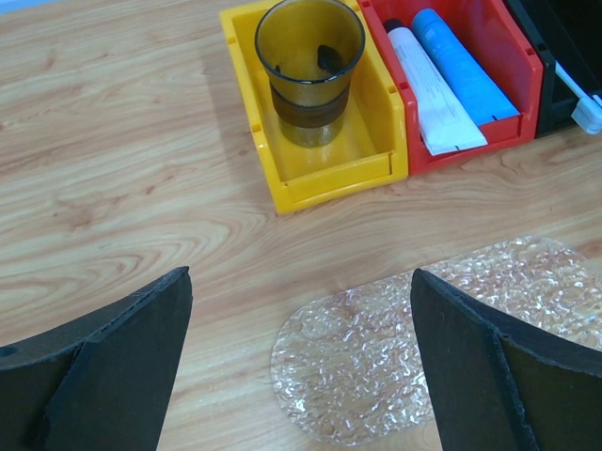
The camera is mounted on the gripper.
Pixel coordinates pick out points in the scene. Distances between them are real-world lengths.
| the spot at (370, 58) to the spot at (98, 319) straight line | 12.2 inches |
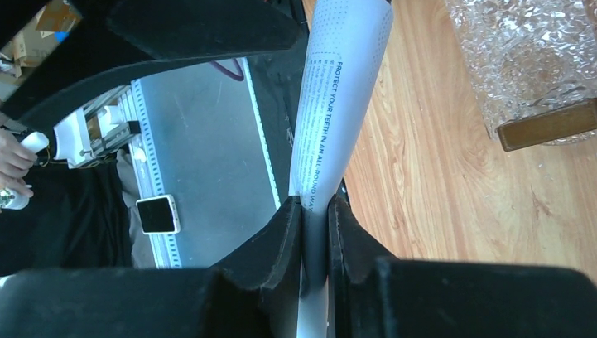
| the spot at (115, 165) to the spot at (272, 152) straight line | 25.9 inches |
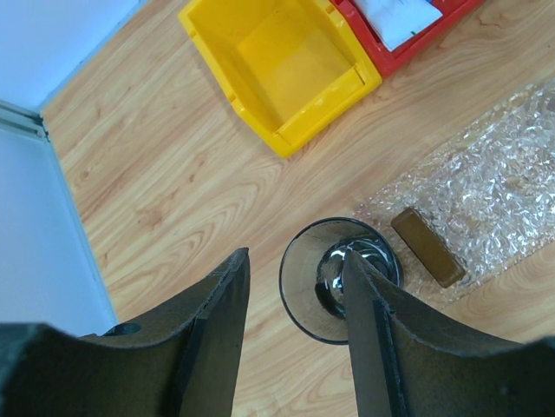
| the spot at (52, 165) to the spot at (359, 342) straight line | 25.5 inches |
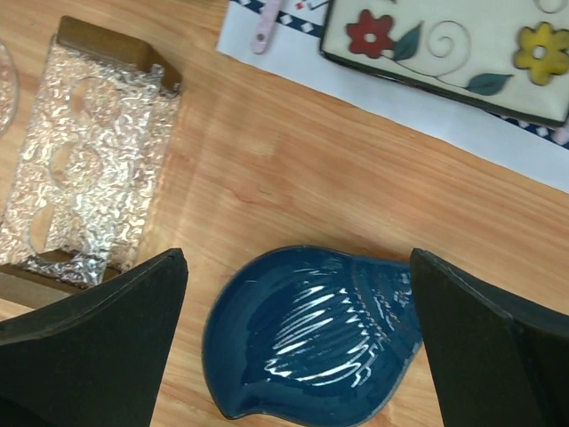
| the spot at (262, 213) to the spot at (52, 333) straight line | 10.3 inches |
